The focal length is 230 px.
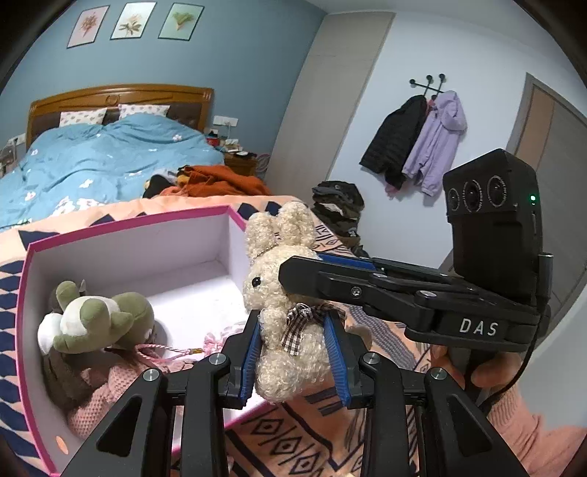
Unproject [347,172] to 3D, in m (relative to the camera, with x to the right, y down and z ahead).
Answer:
(0.405, -0.654, 1.610)

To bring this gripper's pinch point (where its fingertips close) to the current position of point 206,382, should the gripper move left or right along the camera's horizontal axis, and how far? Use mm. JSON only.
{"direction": "left", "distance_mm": 29}

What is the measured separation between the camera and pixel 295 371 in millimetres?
91

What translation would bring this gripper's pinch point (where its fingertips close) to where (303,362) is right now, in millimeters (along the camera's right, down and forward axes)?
(4, 13, -35)

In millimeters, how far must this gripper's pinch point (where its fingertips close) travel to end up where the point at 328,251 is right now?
372

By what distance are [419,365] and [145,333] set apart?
1.328 feet

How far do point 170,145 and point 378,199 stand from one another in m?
1.410

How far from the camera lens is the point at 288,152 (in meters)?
2.062

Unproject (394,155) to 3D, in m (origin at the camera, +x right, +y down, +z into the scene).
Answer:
(0.592, -0.612, 1.154)

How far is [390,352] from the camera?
1.072 feet

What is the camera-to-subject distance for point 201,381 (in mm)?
63

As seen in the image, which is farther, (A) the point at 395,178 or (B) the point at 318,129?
(B) the point at 318,129

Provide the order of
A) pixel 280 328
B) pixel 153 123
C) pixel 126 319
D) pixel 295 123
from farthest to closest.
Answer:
1. pixel 295 123
2. pixel 153 123
3. pixel 126 319
4. pixel 280 328

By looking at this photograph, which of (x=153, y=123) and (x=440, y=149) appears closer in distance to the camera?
(x=440, y=149)

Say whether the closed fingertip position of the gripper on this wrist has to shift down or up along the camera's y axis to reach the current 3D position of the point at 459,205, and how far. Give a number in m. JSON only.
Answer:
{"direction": "up", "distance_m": 0.068}

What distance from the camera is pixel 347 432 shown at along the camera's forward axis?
205 mm

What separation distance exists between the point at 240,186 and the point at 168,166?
0.465 m

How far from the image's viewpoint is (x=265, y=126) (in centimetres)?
199.5

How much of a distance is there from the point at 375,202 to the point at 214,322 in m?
1.470

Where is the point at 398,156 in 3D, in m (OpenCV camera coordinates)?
(0.615, -0.604, 1.140)

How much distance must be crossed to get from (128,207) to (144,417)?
0.447m

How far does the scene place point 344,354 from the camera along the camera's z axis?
0.254ft

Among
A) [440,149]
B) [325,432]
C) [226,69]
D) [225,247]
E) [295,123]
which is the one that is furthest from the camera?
[295,123]

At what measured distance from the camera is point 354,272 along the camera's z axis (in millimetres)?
94

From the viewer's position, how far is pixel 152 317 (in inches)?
7.93

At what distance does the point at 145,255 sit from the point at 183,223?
6.6 centimetres

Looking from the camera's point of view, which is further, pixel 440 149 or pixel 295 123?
pixel 295 123
